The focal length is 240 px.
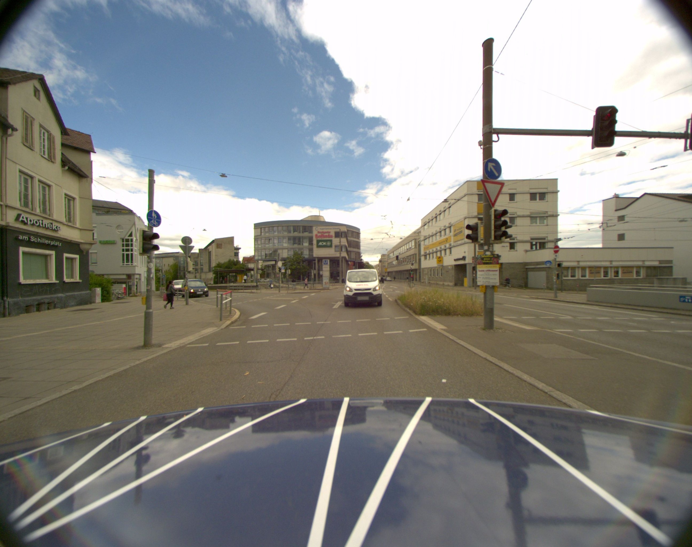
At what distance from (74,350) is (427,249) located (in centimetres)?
5392

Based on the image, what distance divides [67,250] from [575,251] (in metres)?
48.3

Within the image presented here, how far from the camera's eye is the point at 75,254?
16.2 m

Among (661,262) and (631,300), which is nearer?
(631,300)

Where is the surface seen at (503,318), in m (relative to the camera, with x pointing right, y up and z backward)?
(5.97, -1.61, -9.29)

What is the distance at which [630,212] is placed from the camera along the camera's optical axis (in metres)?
39.0

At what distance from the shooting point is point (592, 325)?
7953 mm

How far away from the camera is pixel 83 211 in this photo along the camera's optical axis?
16883 millimetres

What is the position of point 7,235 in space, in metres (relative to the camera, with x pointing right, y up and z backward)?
(-15.71, 1.86, -11.22)

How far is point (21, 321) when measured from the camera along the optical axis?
1070 cm

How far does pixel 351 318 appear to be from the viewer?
953cm

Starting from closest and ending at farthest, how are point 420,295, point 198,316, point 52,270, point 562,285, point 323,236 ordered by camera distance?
point 420,295 → point 198,316 → point 52,270 → point 562,285 → point 323,236

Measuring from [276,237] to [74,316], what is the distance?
198 feet

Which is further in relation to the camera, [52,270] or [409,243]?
[409,243]

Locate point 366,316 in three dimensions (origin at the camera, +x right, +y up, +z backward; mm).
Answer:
(797, -1641, -9907)

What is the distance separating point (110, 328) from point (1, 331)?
374 centimetres

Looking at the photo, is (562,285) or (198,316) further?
(562,285)

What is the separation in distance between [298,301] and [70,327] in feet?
34.7

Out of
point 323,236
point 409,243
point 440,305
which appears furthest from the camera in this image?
point 409,243

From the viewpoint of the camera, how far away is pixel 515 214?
33616mm

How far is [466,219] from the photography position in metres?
34.6

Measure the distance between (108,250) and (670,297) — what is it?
4884 centimetres

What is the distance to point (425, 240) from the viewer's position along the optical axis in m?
55.9
